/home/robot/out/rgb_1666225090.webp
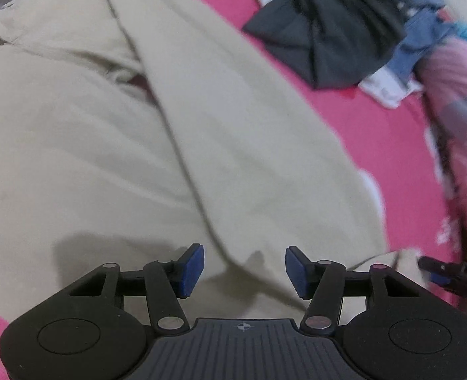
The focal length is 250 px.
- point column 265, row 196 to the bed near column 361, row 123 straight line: 20.9 centimeters
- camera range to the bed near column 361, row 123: 32.0 centimeters
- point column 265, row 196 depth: 22.4 centimeters
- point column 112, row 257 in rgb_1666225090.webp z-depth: 16.4 centimeters
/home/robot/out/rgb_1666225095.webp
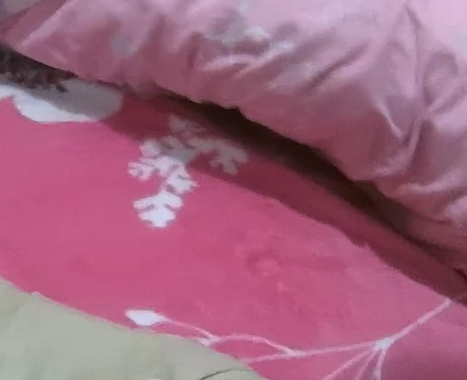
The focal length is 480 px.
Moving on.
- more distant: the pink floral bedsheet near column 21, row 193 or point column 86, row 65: Point column 86, row 65
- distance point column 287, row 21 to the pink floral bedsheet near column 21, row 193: 20.4 centimeters
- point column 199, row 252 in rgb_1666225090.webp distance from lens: 13.0 centimeters
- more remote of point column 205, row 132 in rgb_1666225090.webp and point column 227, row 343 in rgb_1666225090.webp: Point column 205, row 132 in rgb_1666225090.webp
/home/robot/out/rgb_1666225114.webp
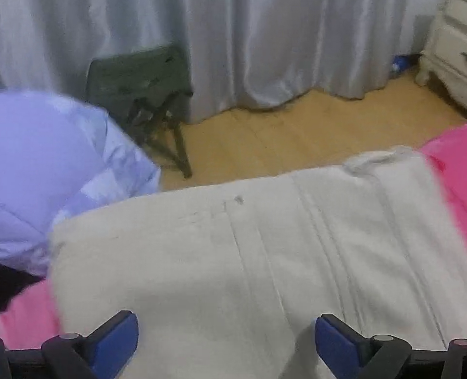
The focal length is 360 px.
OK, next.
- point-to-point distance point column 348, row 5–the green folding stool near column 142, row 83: 79.0 centimeters
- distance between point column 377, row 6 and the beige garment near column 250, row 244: 136.1 centimeters
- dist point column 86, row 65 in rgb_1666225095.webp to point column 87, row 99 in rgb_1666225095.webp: 5.8 centimeters
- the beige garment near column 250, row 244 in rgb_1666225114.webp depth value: 17.3 centimeters
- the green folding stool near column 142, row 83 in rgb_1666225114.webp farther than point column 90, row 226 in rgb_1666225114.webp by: 75.7 centimeters
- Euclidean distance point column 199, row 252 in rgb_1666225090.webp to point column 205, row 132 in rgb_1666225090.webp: 11.7 centimeters
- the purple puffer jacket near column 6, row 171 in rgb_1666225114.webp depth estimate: 38.9 centimeters
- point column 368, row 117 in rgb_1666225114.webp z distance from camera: 131.4 centimeters
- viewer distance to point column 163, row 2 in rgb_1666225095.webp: 29.8 centimeters
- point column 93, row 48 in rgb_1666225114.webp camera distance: 95.6 centimeters
